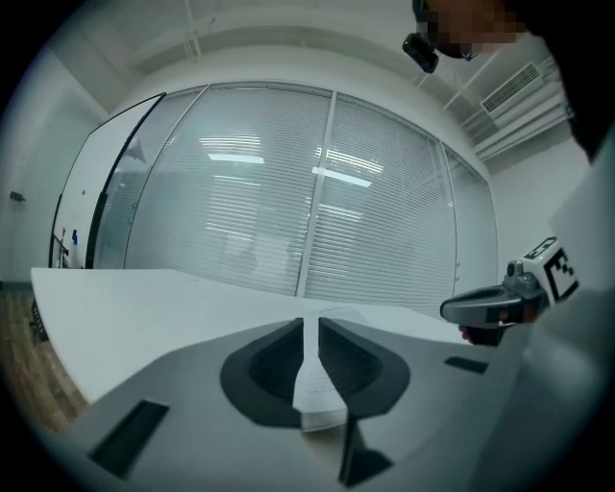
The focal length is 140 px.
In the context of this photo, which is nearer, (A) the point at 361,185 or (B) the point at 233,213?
(B) the point at 233,213

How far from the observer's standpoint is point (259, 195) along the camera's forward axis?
672mm

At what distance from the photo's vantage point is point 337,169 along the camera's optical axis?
73.6 centimetres

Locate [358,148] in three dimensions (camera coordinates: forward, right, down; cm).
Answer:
(77.2, 30.9, -60.3)

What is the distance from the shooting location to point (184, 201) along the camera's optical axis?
0.619m

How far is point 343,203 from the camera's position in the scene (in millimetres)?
716

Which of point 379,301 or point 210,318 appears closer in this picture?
point 210,318

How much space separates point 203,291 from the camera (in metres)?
0.419

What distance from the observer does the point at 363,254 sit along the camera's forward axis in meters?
0.698

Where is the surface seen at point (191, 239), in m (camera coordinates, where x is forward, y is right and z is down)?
(0.607, -0.584, -0.030)

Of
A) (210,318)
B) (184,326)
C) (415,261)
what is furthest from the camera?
(415,261)

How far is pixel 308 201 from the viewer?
69.6 cm

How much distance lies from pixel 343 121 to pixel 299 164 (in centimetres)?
50.4

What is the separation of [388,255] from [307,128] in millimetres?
887

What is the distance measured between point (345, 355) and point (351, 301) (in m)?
0.654

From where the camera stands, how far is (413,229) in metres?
0.750

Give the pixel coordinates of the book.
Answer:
[318,403]

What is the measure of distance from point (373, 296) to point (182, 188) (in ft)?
3.880
